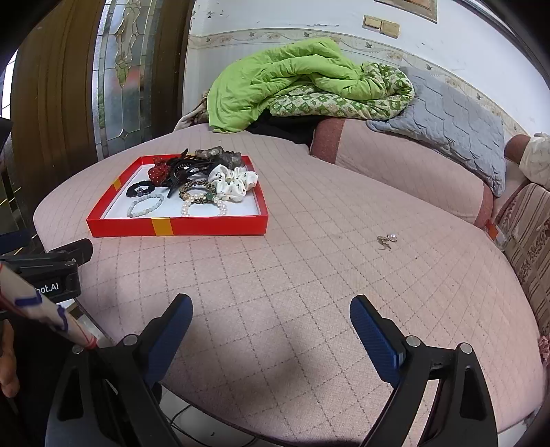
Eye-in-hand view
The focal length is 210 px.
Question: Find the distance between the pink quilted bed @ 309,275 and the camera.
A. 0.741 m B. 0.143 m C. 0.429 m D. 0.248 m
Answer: D. 0.248 m

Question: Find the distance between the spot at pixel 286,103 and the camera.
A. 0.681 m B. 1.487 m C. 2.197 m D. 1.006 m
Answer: A. 0.681 m

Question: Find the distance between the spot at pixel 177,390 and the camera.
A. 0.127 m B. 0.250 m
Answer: A. 0.127 m

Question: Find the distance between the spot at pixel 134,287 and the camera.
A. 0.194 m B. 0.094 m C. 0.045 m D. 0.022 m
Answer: A. 0.194 m

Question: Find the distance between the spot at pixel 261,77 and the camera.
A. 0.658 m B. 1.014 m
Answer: A. 0.658 m

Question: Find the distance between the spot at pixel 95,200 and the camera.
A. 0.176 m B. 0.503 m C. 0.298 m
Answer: C. 0.298 m

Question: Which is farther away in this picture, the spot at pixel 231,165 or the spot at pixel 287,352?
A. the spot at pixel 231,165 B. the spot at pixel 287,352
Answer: A. the spot at pixel 231,165

